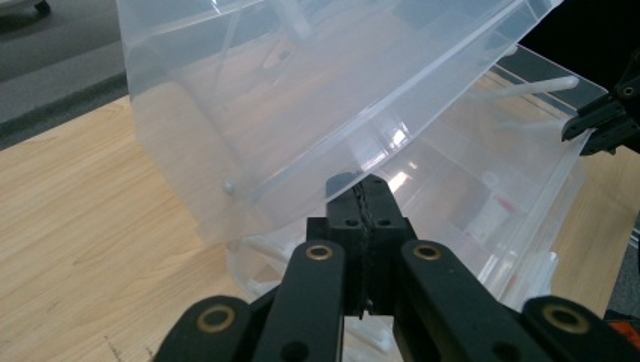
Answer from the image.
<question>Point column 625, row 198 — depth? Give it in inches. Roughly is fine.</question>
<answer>17 in</answer>
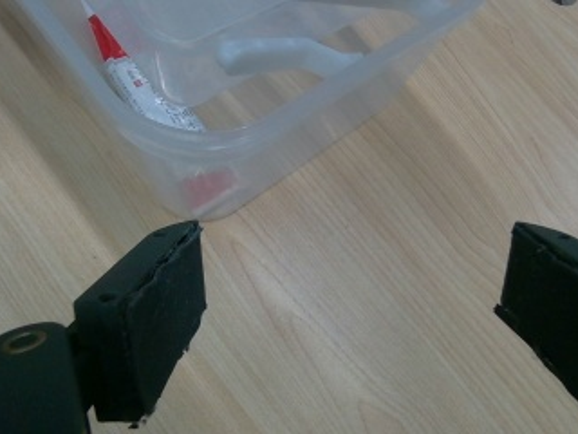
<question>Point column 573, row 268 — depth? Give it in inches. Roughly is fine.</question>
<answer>3 in</answer>
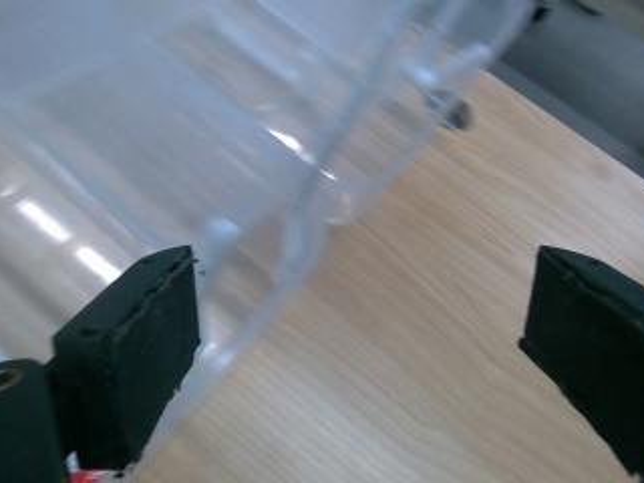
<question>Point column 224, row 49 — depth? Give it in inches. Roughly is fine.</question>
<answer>15 in</answer>
